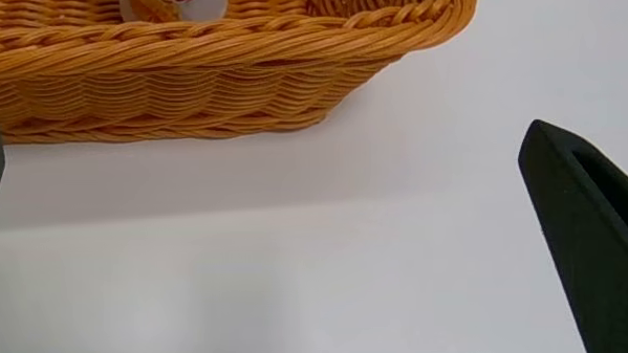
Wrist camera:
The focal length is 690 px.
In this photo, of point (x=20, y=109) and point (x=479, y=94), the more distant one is point (x=479, y=94).
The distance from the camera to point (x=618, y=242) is 4.0 inches.
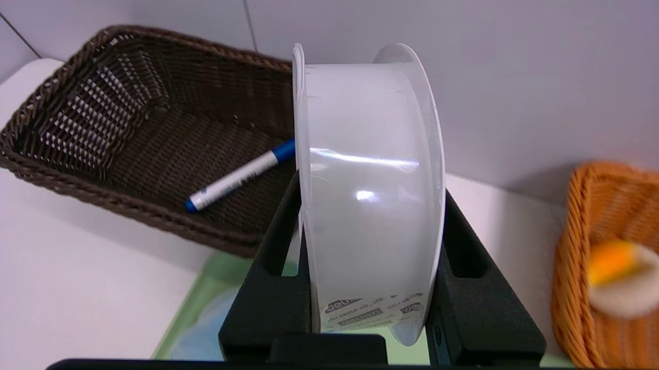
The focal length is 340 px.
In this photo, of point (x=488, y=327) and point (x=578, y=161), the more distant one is point (x=578, y=161).
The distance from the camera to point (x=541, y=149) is 12.8 inches.
